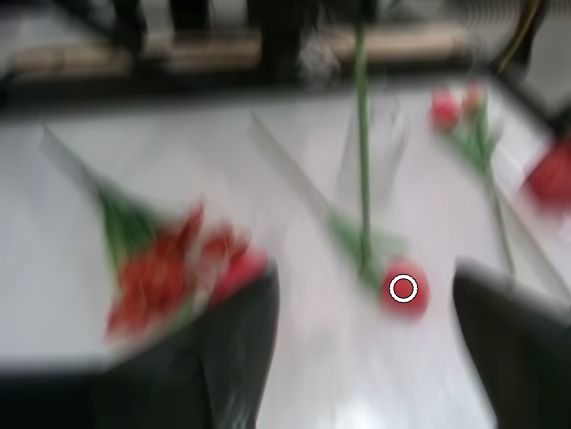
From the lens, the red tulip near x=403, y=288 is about 34.2 centimeters away.
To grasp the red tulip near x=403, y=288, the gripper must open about 4.1 centimeters.
